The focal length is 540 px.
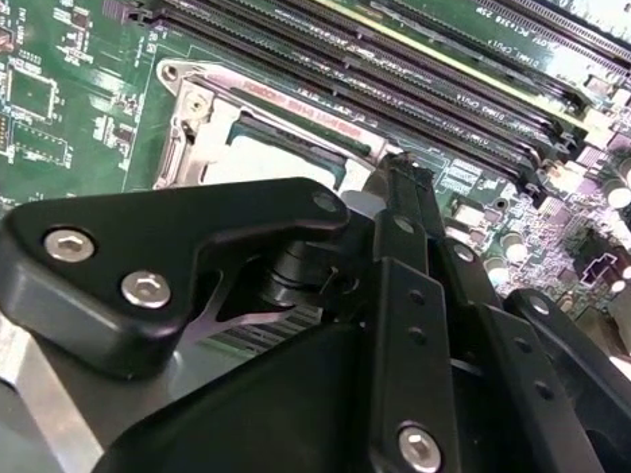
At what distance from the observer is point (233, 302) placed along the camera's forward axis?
10.7 cm

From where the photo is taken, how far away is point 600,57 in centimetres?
15.0

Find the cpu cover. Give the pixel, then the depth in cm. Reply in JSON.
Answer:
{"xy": [192, 124], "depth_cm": 19.1}

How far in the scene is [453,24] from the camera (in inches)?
6.34

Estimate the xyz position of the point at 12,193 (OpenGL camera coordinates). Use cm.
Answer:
(-12.1, 1.7, -22.2)

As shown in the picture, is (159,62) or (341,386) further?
(159,62)

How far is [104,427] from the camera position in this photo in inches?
2.69

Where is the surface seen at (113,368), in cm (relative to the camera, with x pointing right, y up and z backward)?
(-2.7, -1.8, -7.4)

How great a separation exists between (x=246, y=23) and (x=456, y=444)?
0.142 metres

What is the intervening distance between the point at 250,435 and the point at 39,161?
0.603 ft

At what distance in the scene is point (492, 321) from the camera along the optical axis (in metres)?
0.095

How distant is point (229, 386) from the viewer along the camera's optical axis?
0.232 ft

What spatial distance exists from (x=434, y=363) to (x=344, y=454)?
0.76 inches

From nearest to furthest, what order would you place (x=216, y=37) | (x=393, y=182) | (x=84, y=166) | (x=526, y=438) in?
1. (x=526, y=438)
2. (x=393, y=182)
3. (x=216, y=37)
4. (x=84, y=166)

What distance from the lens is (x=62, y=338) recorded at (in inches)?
2.89

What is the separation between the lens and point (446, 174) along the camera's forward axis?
189 millimetres

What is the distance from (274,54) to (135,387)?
0.410ft

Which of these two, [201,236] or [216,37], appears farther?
[216,37]
